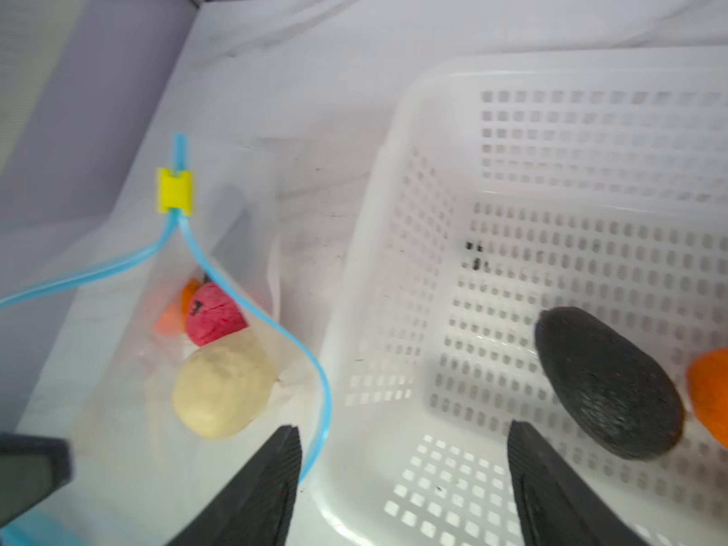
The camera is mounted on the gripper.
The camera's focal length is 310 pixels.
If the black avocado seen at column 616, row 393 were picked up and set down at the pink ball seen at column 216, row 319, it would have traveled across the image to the left.
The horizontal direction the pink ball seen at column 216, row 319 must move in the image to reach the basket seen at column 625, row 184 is right.
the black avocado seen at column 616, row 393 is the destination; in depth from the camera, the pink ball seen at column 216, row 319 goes closer
